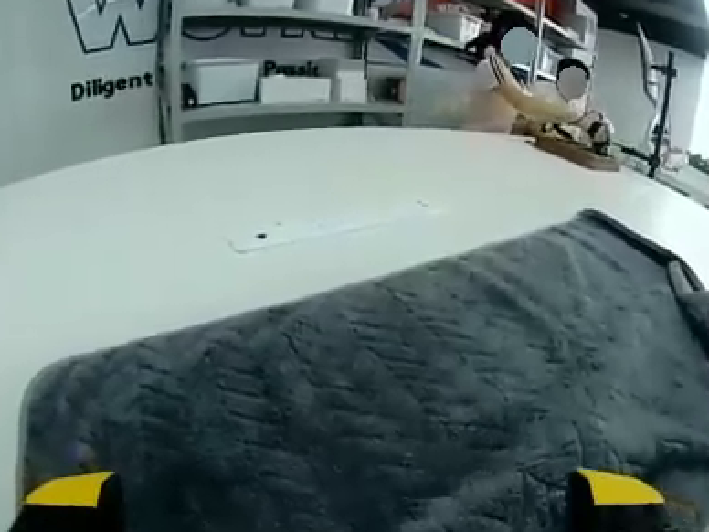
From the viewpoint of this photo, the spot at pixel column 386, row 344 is 0.242 meters away.
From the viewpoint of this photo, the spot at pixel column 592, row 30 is 3.577 meters away.
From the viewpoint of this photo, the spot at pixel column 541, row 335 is 0.265 meters away.
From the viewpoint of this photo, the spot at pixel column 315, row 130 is 0.964 meters away.
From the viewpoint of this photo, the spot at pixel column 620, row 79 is 3.823 meters away.
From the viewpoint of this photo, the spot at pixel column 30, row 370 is 0.184 meters away.
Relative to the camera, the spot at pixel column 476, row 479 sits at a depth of 0.158 meters.
